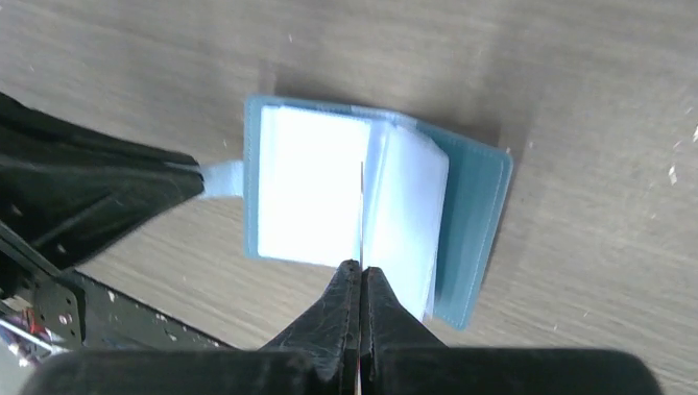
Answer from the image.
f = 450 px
1. What's the camera's distance to the spot at pixel x=146, y=108?
It's 0.324 metres away.
2. Quick one: the spot at pixel x=63, y=47 nearer the lens than the spot at pixel x=603, y=219?
No.
3. Quick check: how far is the spot at pixel x=622, y=284 from the spot at pixel x=633, y=272?
That's roughly 0.009 metres.
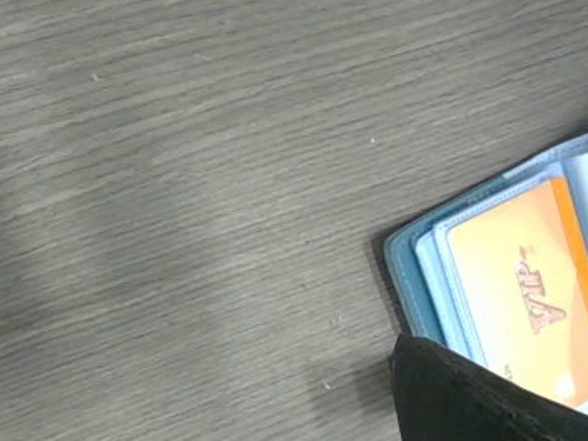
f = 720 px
4. What's the camera's distance to the spot at pixel x=281, y=12?
It's 0.241 metres away.
5. Quick one: the spot at pixel x=364, y=191 nearer the lens than the spot at pixel x=44, y=231?
No.
6. Quick check: how far is the spot at pixel x=396, y=286 from the spot at pixel x=44, y=231?
That's roughly 0.122 metres.
